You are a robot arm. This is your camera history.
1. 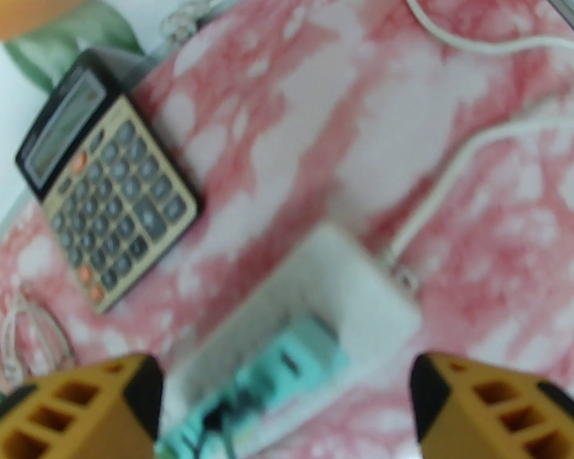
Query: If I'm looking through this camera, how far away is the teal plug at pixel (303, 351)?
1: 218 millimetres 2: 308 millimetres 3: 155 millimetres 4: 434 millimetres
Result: 3
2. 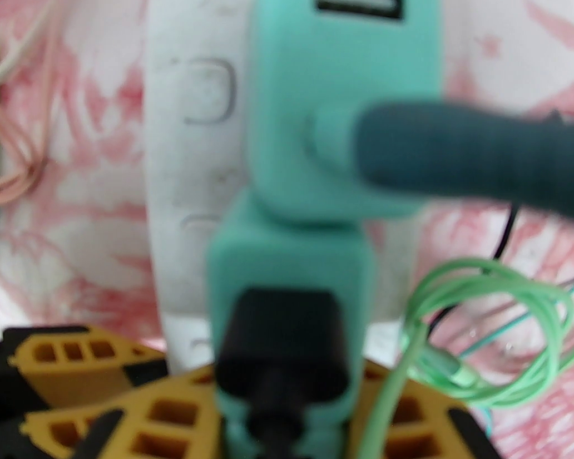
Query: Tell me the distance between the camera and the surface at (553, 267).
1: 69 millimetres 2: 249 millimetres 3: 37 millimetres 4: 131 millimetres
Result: 4
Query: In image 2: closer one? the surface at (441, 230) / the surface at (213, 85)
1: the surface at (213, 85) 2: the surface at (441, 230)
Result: 1
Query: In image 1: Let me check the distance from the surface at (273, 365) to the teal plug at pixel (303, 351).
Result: 15 millimetres.
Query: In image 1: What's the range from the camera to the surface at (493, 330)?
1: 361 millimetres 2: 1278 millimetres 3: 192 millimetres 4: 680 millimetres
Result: 3
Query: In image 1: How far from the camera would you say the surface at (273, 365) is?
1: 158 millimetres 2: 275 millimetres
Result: 1
